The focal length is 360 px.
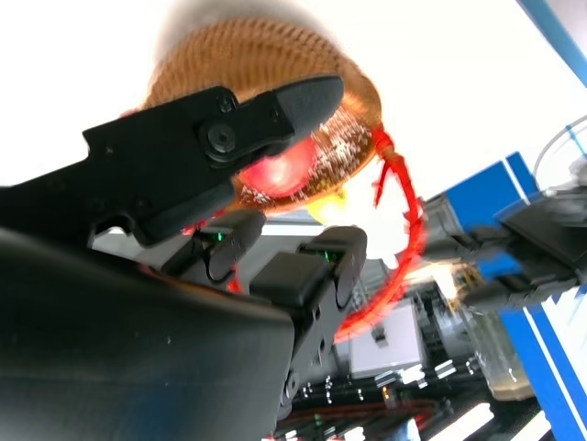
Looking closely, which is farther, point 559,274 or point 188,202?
point 559,274

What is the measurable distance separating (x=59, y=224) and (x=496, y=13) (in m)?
0.366

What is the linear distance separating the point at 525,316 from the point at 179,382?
1.222 meters

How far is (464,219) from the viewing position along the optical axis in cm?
118.0

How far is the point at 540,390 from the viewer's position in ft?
3.383

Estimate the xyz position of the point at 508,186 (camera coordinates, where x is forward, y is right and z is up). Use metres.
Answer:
(1.063, 0.629, 0.110)

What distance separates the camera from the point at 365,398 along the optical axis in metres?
5.012

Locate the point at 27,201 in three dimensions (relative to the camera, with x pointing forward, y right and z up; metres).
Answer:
(0.062, -0.047, 0.004)

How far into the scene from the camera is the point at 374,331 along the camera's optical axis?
1650mm

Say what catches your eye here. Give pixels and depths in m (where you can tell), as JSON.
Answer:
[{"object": "basket", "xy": [266, 65], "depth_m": 0.207}, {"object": "apple", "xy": [280, 171]}]

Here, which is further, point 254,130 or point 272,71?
point 272,71

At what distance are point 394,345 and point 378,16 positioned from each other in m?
1.498

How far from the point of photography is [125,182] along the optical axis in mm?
72

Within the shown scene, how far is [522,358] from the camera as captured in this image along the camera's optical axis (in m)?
1.064

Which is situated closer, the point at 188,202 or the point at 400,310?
the point at 188,202

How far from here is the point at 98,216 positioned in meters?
0.069

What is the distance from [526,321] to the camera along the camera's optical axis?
104.3cm

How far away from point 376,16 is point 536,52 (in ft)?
0.690
